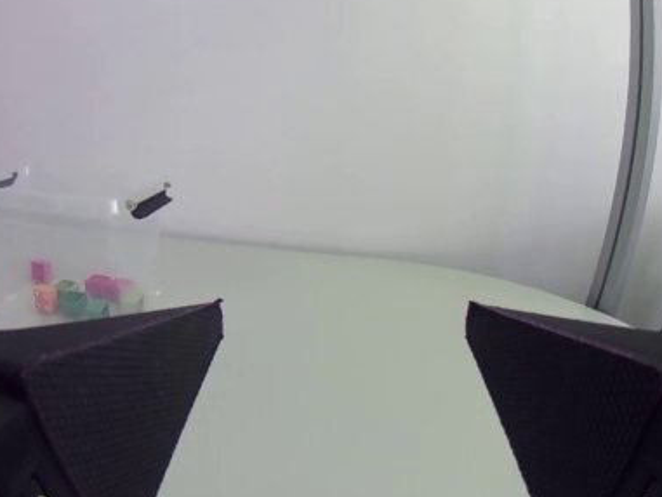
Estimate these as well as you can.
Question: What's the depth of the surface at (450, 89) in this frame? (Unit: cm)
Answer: 72.8 cm

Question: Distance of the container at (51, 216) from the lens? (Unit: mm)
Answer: 338 mm

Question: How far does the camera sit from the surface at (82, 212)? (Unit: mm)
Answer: 337 mm

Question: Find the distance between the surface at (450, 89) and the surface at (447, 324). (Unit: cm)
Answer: 47.1 cm

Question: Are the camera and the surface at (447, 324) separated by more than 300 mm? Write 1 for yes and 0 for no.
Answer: 1

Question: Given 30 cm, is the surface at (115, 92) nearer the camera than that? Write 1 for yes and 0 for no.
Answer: 0

